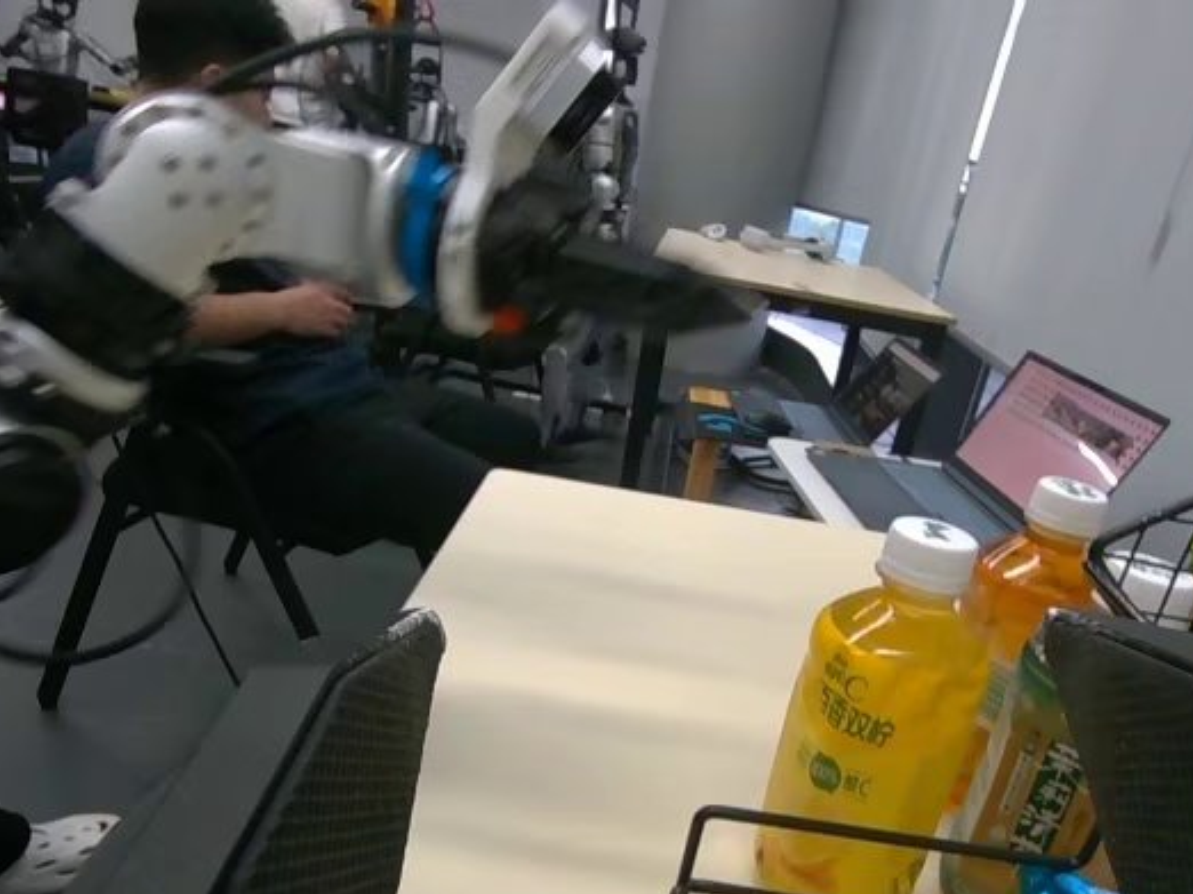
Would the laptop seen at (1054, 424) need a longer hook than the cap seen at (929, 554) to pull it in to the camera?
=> Yes.
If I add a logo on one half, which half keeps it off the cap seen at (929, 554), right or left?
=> Left.
